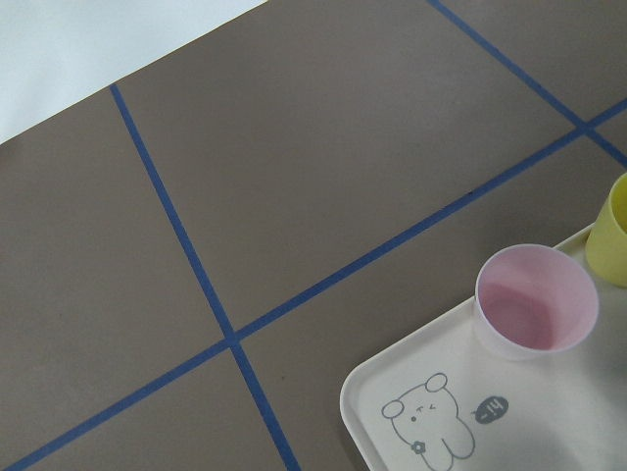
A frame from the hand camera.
lens-to-point (487, 383) distance (mm) = 361
farther from viewpoint point (507, 87) vs point (302, 346) = point (507, 87)
range to point (138, 144) (mm) = 544
camera depth of point (263, 311) (mm) = 423
point (533, 160) distance from lens (mm) = 442
line length point (533, 160) to point (302, 346) (mm) = 284
